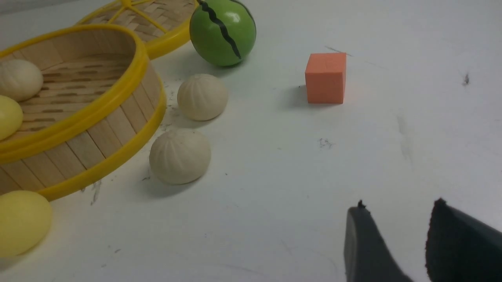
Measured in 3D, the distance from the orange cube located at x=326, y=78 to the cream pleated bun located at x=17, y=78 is 32.8 cm.
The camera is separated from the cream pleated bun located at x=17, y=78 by 38.6 cm.
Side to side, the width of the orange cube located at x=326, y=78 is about 3.6 cm.
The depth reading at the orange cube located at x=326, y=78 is 32.4 cm.
